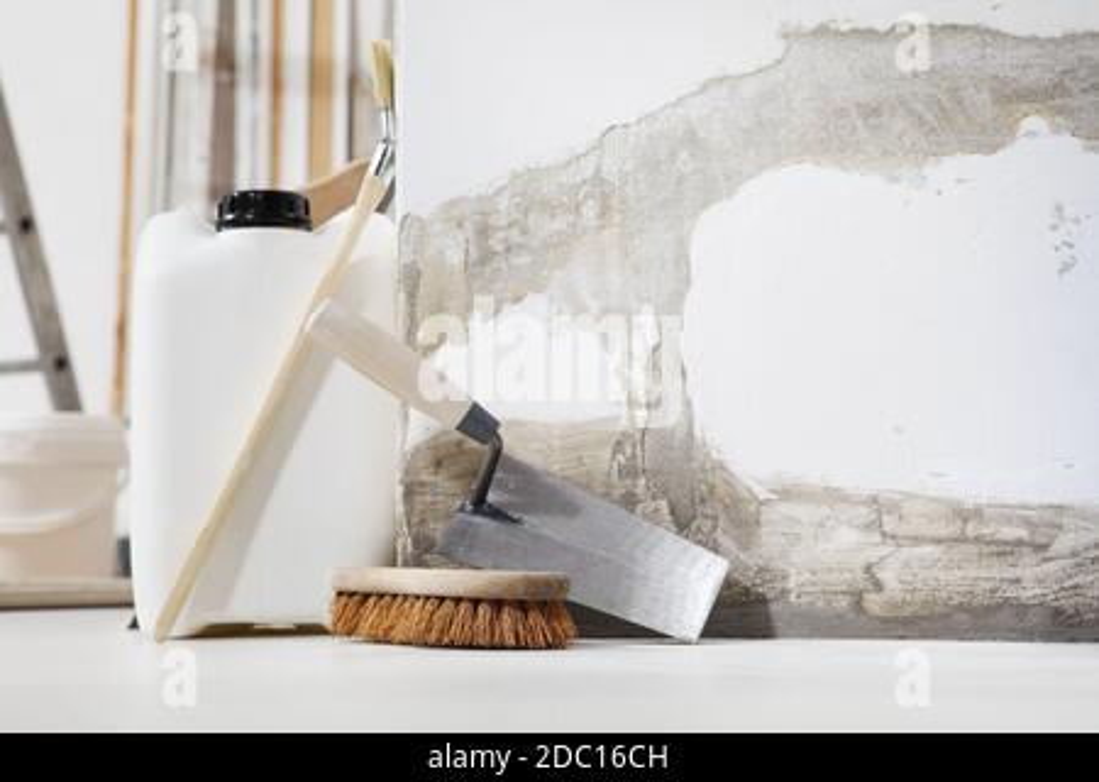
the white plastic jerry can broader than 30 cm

no

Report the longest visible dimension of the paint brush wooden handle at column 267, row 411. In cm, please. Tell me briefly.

I'd guess 36 cm.

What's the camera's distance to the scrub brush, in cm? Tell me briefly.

It's 144 cm away.

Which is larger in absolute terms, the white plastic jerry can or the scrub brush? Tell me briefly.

I'd go with the white plastic jerry can.

